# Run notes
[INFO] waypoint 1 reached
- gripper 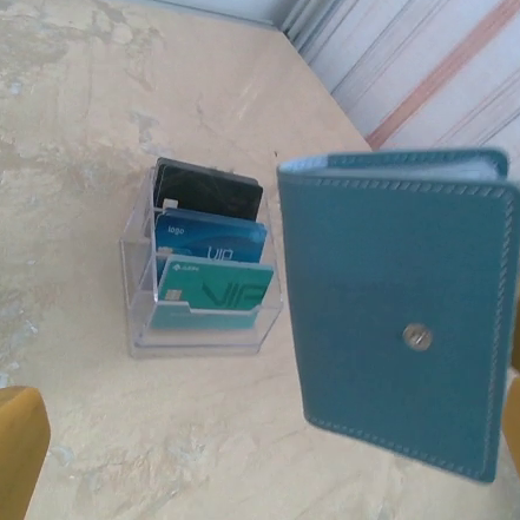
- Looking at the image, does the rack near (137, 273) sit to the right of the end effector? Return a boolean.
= false
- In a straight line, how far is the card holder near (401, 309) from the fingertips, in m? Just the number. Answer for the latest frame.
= 0.068
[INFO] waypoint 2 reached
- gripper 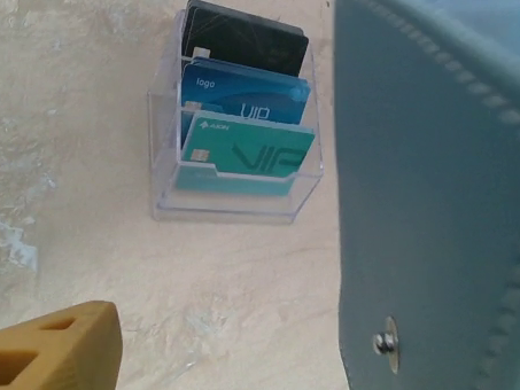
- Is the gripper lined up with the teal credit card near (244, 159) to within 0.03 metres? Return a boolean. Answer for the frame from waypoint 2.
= false
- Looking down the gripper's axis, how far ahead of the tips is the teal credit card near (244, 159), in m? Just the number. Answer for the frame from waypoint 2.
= 0.192
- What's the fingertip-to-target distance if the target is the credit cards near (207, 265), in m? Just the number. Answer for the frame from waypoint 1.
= 0.230
